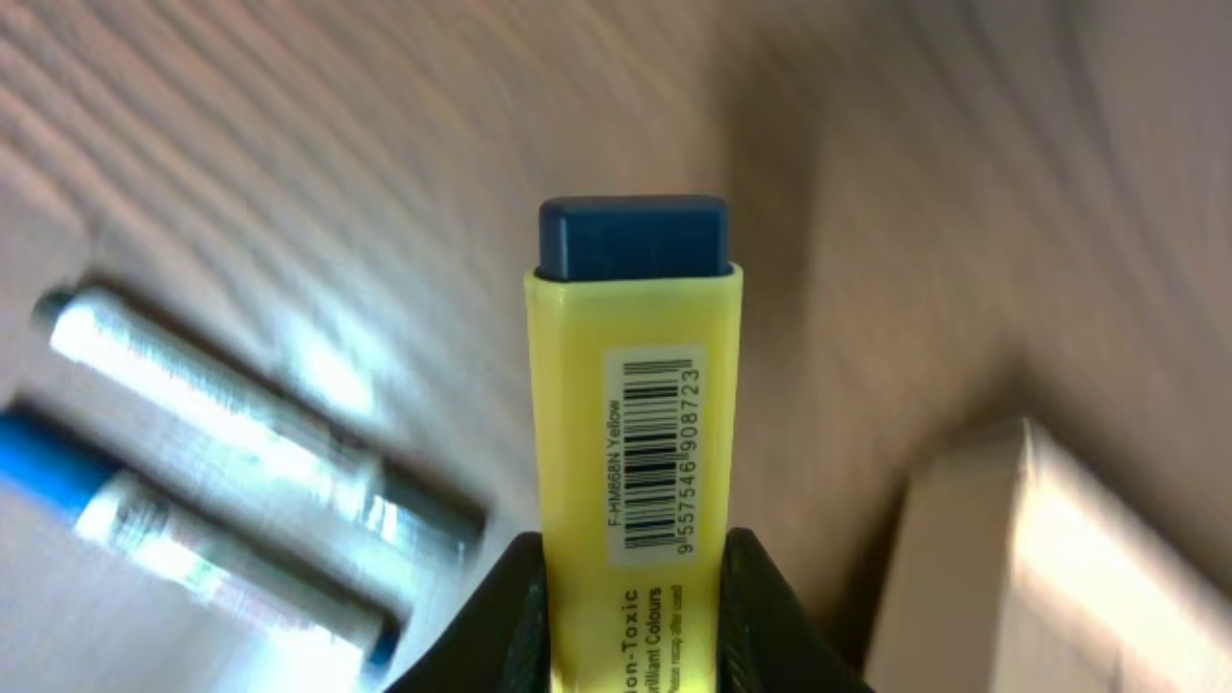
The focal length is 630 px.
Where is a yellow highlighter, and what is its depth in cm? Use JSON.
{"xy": [636, 280], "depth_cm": 6.9}
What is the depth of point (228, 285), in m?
0.181
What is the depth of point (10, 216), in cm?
17.2
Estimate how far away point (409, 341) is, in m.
0.189
